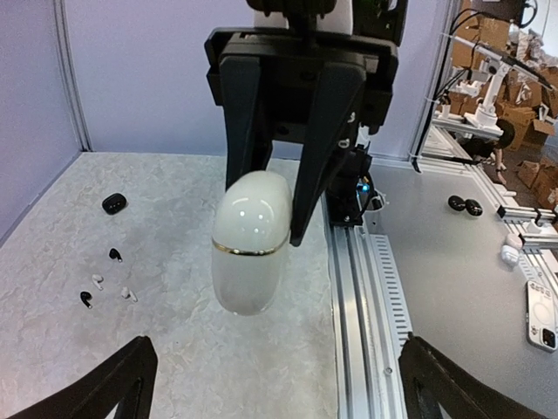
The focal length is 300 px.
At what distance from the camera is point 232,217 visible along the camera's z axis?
0.273 ft

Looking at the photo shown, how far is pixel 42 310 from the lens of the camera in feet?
1.23

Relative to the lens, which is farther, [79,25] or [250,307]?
[79,25]

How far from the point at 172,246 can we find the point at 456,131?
46.73 inches

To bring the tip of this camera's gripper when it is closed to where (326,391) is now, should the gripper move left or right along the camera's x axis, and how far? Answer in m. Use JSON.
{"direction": "right", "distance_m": 0.065}

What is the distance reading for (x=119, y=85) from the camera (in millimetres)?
714

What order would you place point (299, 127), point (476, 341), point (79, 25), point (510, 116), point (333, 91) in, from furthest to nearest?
1. point (510, 116)
2. point (79, 25)
3. point (476, 341)
4. point (299, 127)
5. point (333, 91)

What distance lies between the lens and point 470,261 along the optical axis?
0.52 m

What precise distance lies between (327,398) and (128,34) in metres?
0.88

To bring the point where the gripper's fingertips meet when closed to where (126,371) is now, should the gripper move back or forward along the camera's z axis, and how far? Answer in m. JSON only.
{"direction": "back", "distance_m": 0.021}

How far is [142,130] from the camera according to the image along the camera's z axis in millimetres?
804

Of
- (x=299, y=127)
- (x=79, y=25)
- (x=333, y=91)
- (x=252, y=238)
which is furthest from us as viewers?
(x=79, y=25)

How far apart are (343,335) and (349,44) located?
0.40m

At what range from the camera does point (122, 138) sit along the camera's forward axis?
82.1 cm

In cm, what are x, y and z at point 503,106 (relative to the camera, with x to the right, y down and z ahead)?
(283.7, -122.8, 282.1)

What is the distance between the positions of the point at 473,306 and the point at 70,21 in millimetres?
1175

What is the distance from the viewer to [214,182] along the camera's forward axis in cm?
67.8

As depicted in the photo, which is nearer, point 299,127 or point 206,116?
point 299,127

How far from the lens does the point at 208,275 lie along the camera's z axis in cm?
47.4

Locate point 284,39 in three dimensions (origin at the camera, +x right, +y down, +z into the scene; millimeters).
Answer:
(4, -81, 131)

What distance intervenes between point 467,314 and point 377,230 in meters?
0.25

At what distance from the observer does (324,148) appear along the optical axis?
0.388 feet

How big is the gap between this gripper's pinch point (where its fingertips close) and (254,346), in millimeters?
325

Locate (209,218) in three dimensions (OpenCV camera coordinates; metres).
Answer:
(-0.133, 0.026, 0.582)

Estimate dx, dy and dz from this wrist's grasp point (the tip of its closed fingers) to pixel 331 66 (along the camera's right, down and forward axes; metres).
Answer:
(0.023, -0.112, 0.024)

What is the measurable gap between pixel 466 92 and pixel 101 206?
135.8 centimetres

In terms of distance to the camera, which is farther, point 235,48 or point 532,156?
point 532,156
